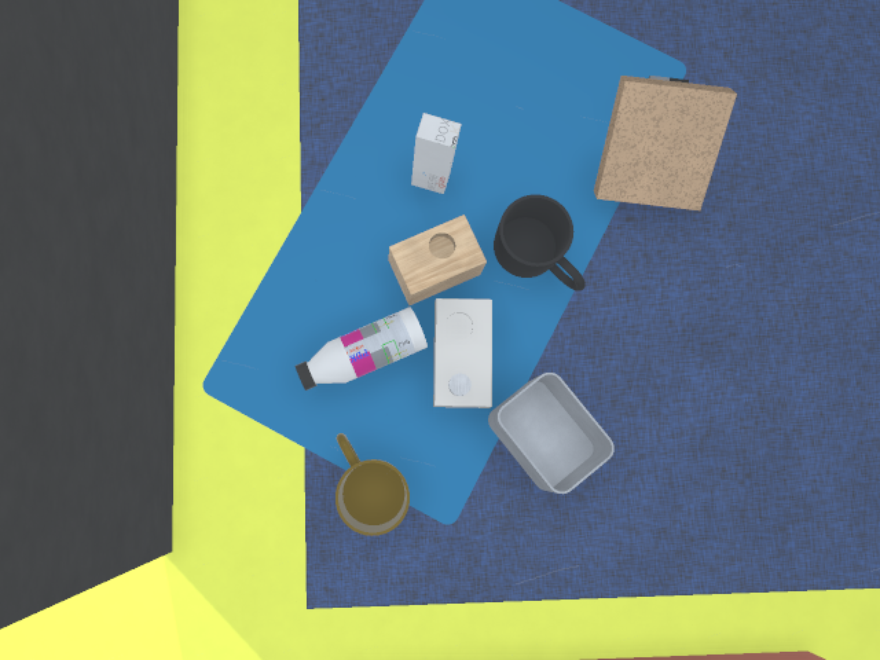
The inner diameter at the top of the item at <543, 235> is 0.073 metres.
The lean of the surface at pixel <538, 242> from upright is 90 degrees.
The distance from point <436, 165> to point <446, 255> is 0.097 metres.
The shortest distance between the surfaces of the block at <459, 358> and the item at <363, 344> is 0.009 metres.
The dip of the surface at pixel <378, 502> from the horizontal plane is 0 degrees.
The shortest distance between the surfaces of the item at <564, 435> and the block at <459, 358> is 0.005 metres.
